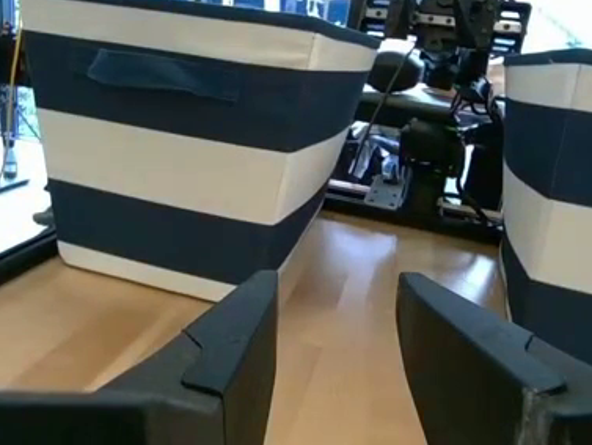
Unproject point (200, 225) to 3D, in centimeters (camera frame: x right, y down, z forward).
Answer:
(-8.5, 0.3, 44.8)

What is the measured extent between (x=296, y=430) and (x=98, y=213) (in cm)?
26.6

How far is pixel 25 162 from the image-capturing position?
130.39 inches

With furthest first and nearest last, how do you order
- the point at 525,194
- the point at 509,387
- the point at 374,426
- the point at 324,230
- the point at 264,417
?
the point at 324,230 > the point at 525,194 > the point at 374,426 > the point at 264,417 > the point at 509,387

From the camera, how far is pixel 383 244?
680 mm

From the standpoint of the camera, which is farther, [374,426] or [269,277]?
[374,426]

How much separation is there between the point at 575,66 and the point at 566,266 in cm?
15.0

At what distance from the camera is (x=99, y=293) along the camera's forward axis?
46.7cm

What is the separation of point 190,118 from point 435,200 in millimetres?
457

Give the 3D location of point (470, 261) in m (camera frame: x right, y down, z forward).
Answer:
(0.223, 0.050, 0.662)

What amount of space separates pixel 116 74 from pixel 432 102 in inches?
18.22

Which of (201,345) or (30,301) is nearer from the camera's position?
(201,345)

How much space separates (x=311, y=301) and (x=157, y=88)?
25.1 centimetres

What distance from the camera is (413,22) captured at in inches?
22.51

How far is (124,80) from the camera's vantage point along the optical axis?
1.305ft

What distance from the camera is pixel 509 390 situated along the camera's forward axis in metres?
0.06

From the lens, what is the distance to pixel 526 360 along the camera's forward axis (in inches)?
2.66

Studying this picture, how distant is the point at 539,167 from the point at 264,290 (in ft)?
1.21

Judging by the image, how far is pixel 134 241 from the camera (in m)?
0.47

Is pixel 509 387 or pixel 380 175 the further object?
pixel 380 175

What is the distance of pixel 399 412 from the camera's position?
1.226ft

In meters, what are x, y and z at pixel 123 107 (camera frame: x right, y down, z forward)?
(-0.144, -0.095, 0.414)

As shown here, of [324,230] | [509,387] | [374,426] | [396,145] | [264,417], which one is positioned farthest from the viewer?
[396,145]
